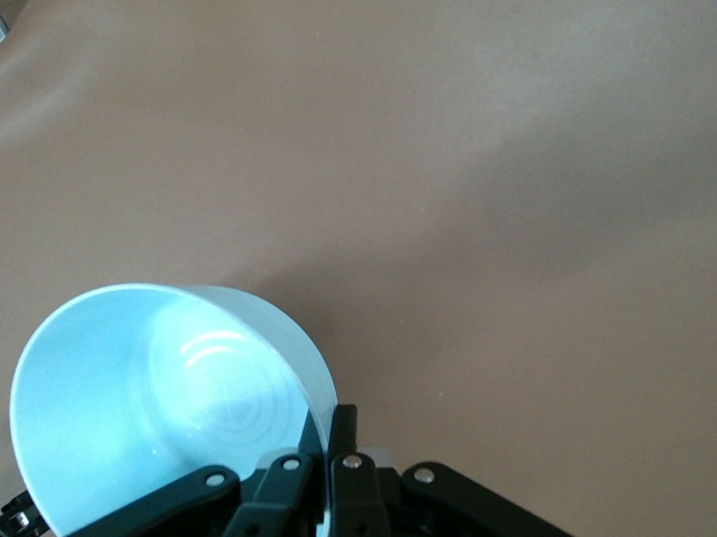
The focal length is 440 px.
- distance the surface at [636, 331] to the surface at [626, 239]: 0.082 m.
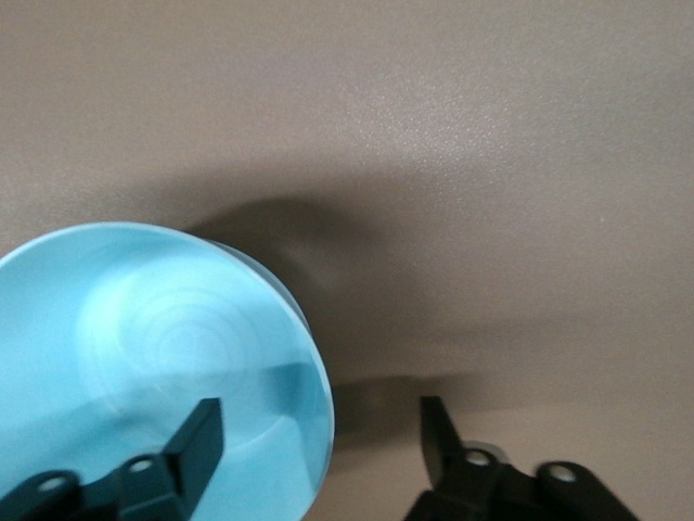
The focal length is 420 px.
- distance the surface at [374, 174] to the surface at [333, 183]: 0.015 m.
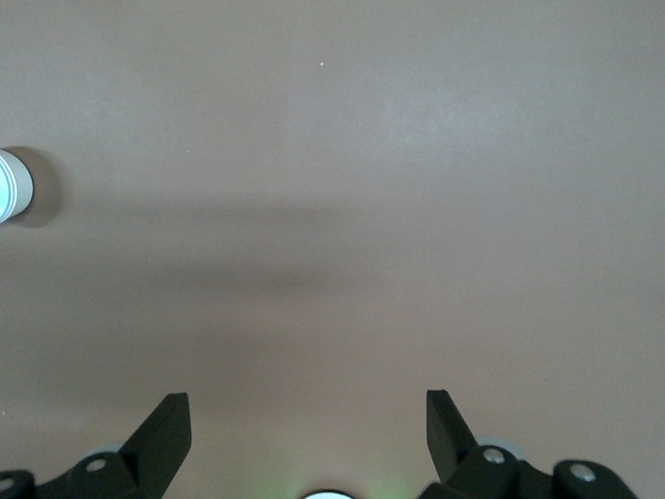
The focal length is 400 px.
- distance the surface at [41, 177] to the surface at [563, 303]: 0.800 m.
